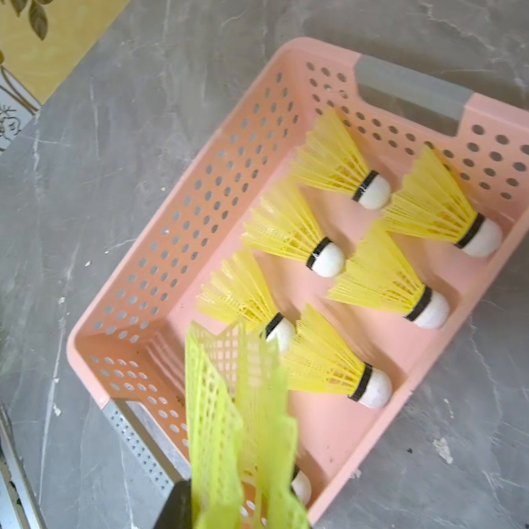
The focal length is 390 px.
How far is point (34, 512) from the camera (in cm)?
37.0
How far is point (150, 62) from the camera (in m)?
0.500
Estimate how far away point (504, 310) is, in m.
0.269
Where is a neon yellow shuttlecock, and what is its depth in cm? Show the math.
Location: (329, 163)
Endpoints: (307, 135), (361, 205)
Apparent span = √((361 - 307)² + (205 - 135)²) = 88 px
True span ≈ 6.9 cm
Distance = focal length · true span / apparent span = 390 · 6.9 / 88 = 30.6 cm
